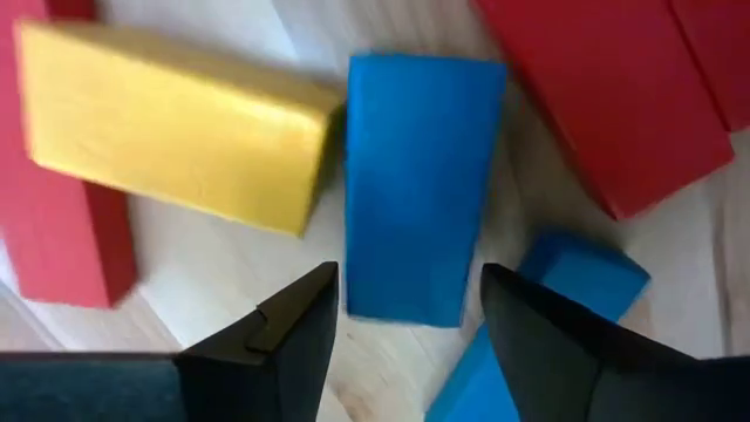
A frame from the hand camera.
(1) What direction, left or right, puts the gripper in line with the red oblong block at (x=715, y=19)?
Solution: I'm going with right.
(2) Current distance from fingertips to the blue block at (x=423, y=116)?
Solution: Approximately 50 millimetres.
